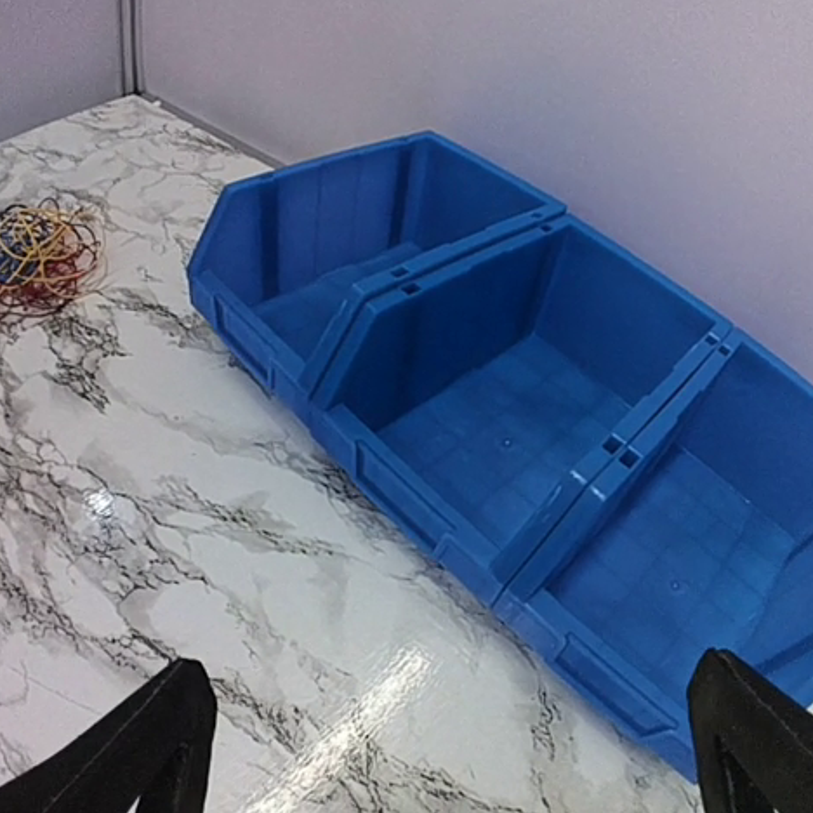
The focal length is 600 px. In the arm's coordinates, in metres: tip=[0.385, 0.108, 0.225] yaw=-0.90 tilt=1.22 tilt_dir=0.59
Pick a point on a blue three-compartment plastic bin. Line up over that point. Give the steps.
Blue three-compartment plastic bin: pixel (615, 468)
Going straight down, the gripper lands at: (360, 800)
Error right in the image: about 0.101 m
Error up in the image: about 0.137 m
Image right, in the arm's axes = (cos(yaw), sin(yaw)) = (cos(-0.90), sin(-0.90)) = (0.622, -0.783)
Image up, in the arm's axes = (-sin(yaw), cos(yaw)) = (0.783, 0.622)
Move = error right * image right + error up * image up = 0.101 * (0.622, -0.783) + 0.137 * (0.783, 0.622) = (0.170, 0.006) m
Target = tip + move = (0.385, 0.108) + (0.170, 0.006) = (0.555, 0.114) m
Length of the move = sqrt(0.170^2 + 0.006^2) = 0.170 m
Lined up already (within 0.02 m)? 0.170 >= 0.02, so no
